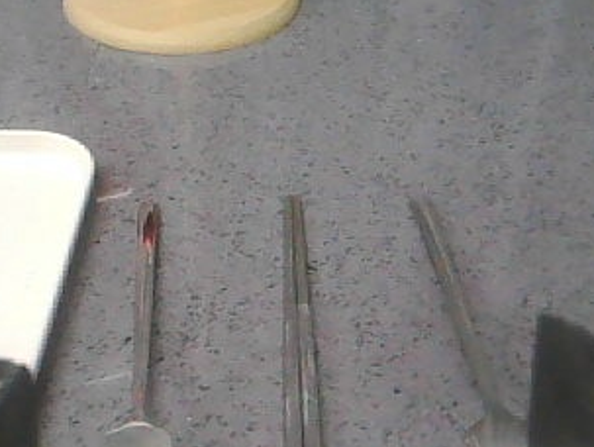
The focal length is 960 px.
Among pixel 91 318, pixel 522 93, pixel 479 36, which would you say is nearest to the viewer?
pixel 91 318

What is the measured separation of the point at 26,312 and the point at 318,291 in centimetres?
11.7

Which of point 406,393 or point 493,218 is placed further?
point 493,218

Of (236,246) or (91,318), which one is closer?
(91,318)

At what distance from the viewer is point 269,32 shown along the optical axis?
573 millimetres

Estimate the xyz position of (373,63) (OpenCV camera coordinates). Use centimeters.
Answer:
(4.4, -9.1, 54.8)

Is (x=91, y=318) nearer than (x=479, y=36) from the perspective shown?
Yes

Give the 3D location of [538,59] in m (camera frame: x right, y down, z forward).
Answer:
(0.138, -0.094, 0.551)

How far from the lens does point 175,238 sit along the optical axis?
1.386 ft

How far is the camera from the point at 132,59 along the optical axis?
54.7 centimetres

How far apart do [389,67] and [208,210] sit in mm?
163

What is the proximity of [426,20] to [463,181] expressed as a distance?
170 millimetres

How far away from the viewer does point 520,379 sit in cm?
36.1

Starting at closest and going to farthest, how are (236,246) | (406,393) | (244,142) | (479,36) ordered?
1. (406,393)
2. (236,246)
3. (244,142)
4. (479,36)

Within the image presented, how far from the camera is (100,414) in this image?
1.132ft

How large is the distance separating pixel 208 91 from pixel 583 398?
0.43 metres

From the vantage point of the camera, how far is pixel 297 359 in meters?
0.36

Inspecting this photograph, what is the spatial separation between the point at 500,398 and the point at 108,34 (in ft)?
1.07

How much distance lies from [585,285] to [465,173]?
8.6 cm

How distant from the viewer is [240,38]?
1.843 ft

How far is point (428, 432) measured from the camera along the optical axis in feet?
1.12

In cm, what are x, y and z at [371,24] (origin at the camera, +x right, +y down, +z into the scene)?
(4.6, -12.2, 58.6)

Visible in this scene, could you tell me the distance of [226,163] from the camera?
18.39 inches
